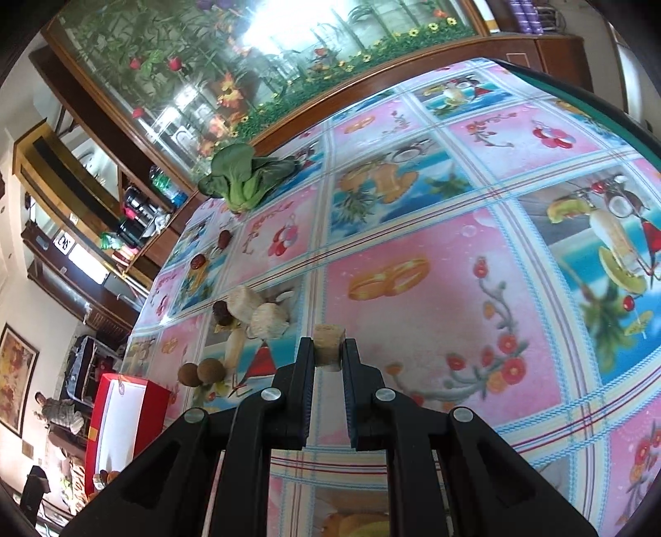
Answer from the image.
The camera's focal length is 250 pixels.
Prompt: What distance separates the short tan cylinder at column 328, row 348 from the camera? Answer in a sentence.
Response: Measured from the camera, the short tan cylinder at column 328, row 348 is 11.4 cm away.

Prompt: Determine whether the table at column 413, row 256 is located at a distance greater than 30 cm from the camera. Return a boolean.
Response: False

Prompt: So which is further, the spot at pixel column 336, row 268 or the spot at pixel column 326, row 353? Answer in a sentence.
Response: Out of the spot at pixel column 336, row 268 and the spot at pixel column 326, row 353, the one further from the camera is the spot at pixel column 336, row 268.

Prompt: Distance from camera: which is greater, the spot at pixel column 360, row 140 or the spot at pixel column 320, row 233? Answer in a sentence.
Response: In this photo, of the spot at pixel column 360, row 140 and the spot at pixel column 320, row 233, the more distant one is the spot at pixel column 360, row 140.

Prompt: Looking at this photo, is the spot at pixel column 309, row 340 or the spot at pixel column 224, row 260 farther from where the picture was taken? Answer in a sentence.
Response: Between the spot at pixel column 309, row 340 and the spot at pixel column 224, row 260, the greater distance from the camera belongs to the spot at pixel column 224, row 260.

